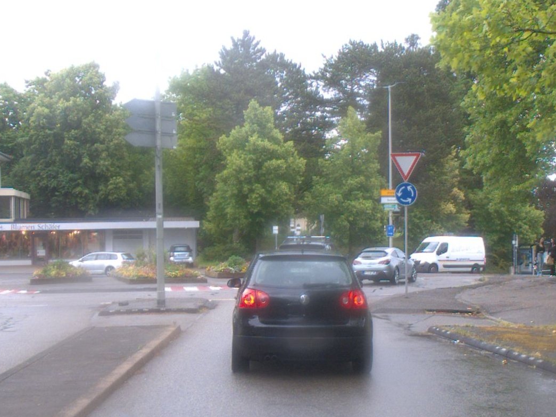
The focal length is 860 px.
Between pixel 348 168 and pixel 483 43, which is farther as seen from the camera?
pixel 348 168

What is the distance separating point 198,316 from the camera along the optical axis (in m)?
18.6

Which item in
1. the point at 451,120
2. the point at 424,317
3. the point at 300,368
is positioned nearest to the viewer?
the point at 300,368

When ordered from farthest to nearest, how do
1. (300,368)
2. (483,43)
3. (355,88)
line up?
(355,88), (483,43), (300,368)

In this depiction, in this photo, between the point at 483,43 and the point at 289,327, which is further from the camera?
the point at 483,43

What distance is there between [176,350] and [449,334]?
490 centimetres

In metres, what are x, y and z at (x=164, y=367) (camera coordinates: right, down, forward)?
(-1.43, 1.91, 10.76)

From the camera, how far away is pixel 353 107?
68.5 meters

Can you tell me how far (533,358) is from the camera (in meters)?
11.4

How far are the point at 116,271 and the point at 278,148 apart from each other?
2026 centimetres

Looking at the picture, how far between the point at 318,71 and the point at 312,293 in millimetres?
68768

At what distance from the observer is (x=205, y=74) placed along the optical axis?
79.6m

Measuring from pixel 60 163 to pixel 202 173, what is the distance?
14.7 meters

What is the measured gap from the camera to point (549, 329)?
14633 mm

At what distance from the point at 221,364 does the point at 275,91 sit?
6085 cm

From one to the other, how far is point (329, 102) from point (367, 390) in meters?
65.9

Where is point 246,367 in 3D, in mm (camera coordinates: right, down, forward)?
(-376, 1797, 10131)

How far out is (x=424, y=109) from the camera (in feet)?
223

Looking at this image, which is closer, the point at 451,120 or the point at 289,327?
the point at 289,327

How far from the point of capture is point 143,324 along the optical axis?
1559 centimetres

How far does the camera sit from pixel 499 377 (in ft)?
33.1

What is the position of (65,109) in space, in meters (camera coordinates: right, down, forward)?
(-19.17, -8.52, 78.09)

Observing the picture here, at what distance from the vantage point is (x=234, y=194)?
2259 inches
